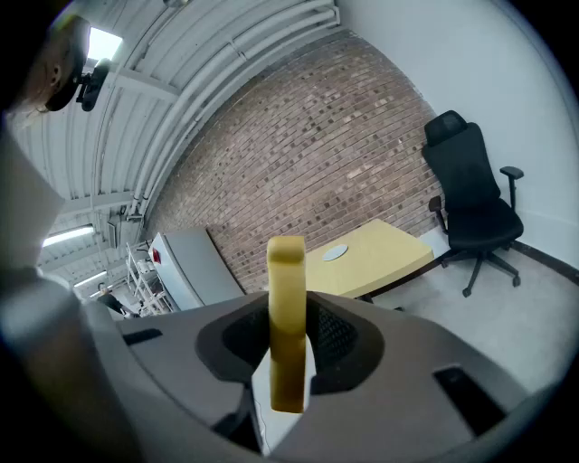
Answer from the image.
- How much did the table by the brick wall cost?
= I can't tell its price.
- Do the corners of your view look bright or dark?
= Mostly dark.
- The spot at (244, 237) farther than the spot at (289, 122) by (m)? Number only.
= 0.42
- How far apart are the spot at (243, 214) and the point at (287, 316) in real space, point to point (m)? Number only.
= 1.46
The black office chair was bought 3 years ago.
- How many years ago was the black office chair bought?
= The black office chair was bought 3 years ago.
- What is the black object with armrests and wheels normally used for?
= It is normally used for sitting on, such as at a desk.
